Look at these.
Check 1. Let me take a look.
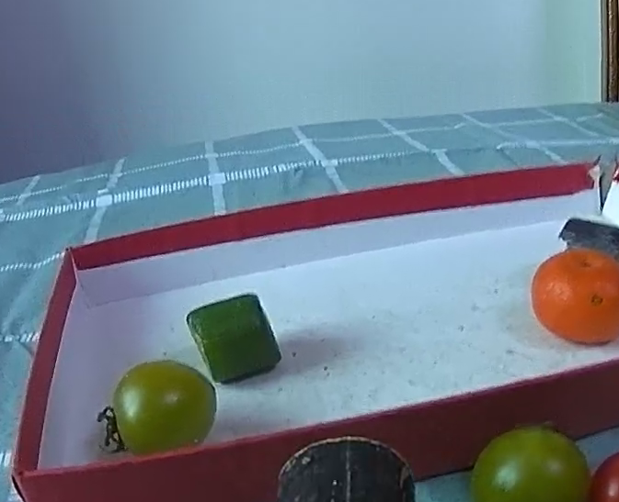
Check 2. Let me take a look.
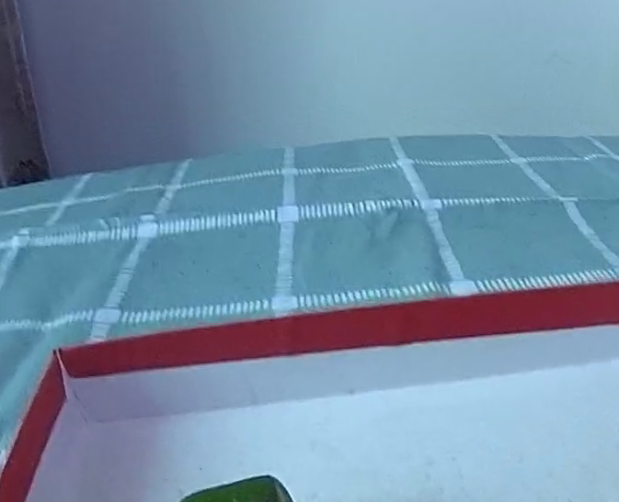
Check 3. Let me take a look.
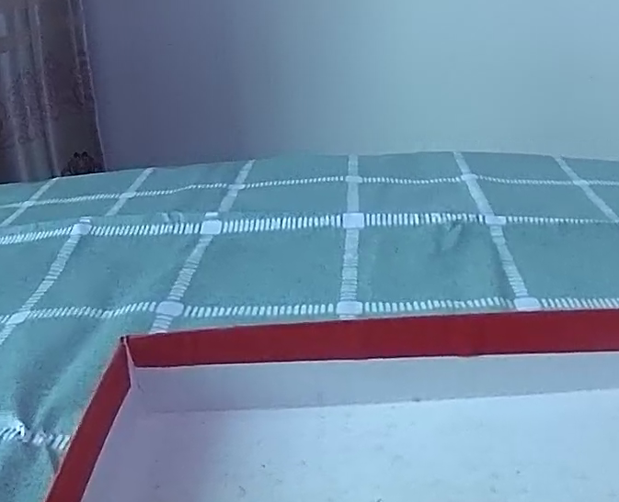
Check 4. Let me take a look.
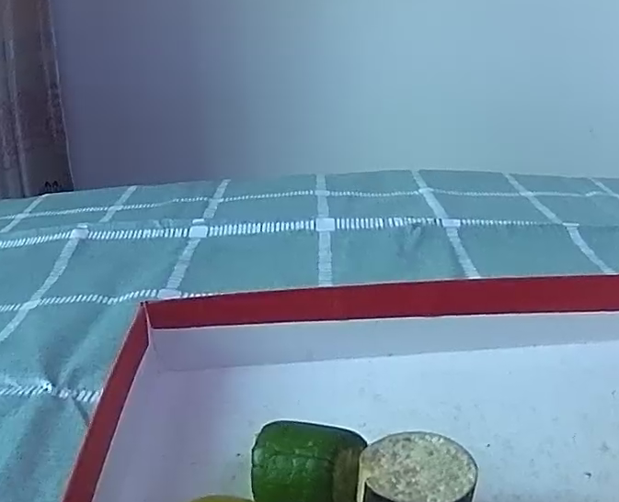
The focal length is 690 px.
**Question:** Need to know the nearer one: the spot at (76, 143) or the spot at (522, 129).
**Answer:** spot at (522, 129)

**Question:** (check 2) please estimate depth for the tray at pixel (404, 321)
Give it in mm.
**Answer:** 255

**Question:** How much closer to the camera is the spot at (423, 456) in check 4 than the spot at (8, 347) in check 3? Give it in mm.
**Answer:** 132

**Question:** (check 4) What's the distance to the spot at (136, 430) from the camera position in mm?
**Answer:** 253

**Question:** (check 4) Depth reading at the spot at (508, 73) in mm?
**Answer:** 1073

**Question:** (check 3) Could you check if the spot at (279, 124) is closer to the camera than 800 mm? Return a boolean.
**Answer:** False

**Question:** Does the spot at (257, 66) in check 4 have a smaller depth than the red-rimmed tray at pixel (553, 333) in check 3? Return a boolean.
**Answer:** False

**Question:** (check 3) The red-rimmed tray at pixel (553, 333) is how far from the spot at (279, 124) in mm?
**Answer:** 975

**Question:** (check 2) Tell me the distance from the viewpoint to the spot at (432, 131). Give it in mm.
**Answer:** 1092

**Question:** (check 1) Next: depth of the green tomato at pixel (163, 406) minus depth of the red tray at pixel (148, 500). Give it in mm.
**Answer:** 30

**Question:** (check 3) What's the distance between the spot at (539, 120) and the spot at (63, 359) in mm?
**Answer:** 909

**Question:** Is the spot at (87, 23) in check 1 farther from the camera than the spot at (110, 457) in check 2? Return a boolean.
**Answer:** True

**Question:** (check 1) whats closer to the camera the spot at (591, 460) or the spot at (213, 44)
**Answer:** spot at (591, 460)

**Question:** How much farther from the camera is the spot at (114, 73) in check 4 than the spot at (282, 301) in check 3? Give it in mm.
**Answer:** 899

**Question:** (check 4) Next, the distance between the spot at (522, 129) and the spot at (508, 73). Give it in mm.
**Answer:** 96

